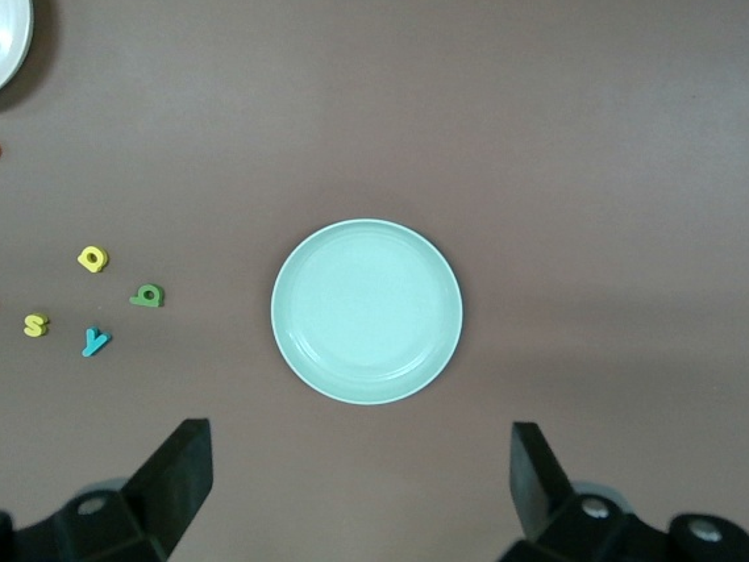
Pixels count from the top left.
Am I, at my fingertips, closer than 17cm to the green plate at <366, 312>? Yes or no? no
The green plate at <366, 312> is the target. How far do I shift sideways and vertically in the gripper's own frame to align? left: 2.1cm; down: 5.4cm
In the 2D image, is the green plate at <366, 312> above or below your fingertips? above
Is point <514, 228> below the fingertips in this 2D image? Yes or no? no
